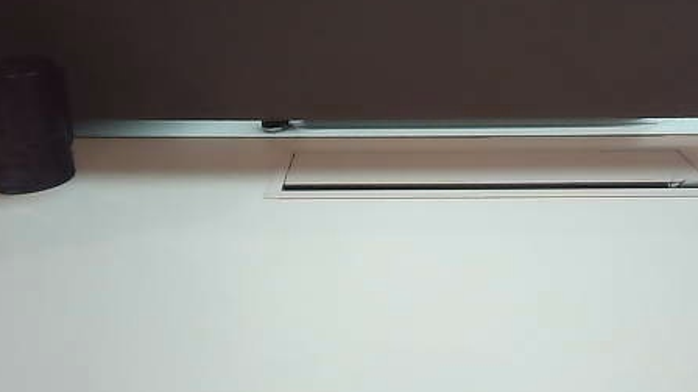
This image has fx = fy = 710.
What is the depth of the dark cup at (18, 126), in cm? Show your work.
Actual size ≈ 10.9 cm
Edge pixels: (6, 60), (30, 191)
Size in pixels = √((30 - 6)² + (191 - 60)²) = 133 px
Depth = focal length × actual size / size in pixels = 710 × 10.9 / 133 = 58.2 cm
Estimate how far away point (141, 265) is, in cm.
48.7
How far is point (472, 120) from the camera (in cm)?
71.2
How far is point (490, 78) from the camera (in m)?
0.69
